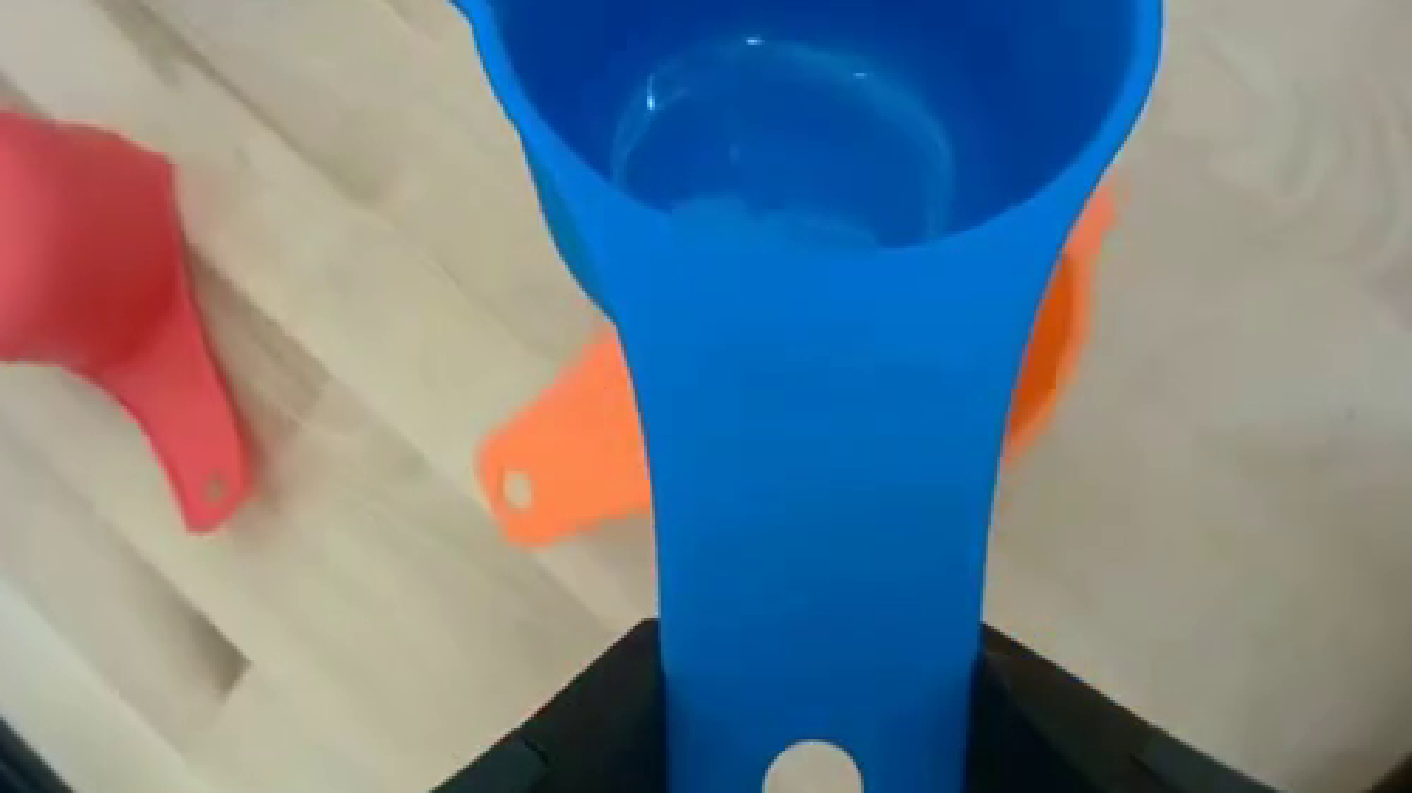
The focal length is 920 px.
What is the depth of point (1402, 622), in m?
0.21
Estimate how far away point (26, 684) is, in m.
0.32
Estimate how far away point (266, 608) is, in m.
0.29
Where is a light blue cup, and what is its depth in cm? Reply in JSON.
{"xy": [823, 148], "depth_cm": 11.6}
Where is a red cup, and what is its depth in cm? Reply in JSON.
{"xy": [21, 221], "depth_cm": 24.0}
